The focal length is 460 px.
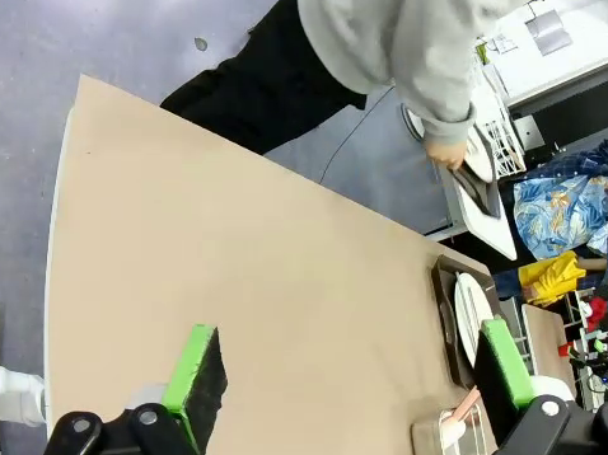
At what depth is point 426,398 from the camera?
72.1 centimetres

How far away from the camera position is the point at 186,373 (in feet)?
0.38

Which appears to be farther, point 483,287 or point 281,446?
point 483,287

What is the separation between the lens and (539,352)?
2.00 metres

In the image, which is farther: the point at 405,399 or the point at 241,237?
the point at 405,399

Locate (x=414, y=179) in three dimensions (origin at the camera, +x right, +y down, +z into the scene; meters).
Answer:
(0.818, -0.354, 3.364)

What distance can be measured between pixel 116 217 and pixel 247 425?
232 millimetres

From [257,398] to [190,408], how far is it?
14.37 inches

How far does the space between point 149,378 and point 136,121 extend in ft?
0.81

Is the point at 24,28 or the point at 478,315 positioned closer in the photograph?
the point at 478,315

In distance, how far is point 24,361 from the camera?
3.233ft

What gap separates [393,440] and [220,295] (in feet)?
1.14

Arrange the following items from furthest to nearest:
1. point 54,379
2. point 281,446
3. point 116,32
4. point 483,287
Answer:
point 116,32
point 483,287
point 281,446
point 54,379

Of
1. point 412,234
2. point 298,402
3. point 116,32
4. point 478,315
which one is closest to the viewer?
point 298,402

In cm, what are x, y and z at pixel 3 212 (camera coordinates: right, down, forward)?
(-80.9, -3.0, 105.8)

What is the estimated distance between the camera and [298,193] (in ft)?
2.04

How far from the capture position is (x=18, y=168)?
1.12 m

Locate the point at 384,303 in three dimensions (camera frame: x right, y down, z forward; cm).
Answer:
(12.6, 12.0, 71.5)

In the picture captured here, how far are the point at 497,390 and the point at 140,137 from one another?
1.357ft

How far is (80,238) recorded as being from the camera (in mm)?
356

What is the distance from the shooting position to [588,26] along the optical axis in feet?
12.27

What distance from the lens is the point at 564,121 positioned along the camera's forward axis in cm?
399.2

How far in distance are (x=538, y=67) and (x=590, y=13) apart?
846mm
